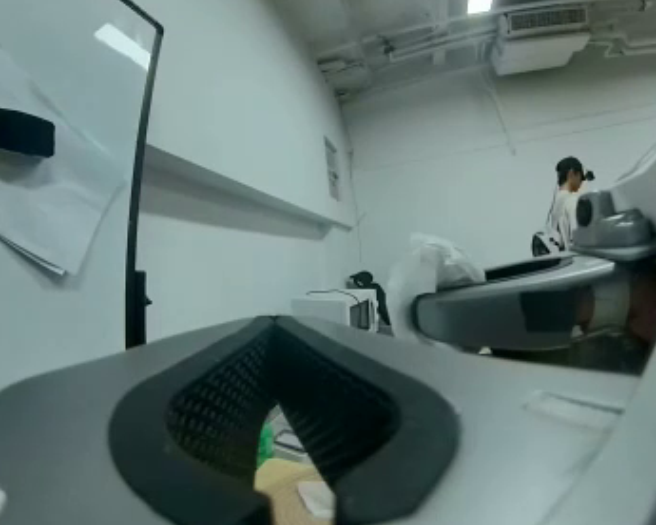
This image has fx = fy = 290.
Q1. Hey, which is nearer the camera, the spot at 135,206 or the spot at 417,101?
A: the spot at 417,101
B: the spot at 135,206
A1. B: the spot at 135,206

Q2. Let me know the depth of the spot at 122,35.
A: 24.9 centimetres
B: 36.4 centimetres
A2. B: 36.4 centimetres

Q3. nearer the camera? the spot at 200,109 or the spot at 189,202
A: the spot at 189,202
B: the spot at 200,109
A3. B: the spot at 200,109

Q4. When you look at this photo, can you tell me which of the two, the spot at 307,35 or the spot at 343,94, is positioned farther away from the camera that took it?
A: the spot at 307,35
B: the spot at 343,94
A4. B: the spot at 343,94

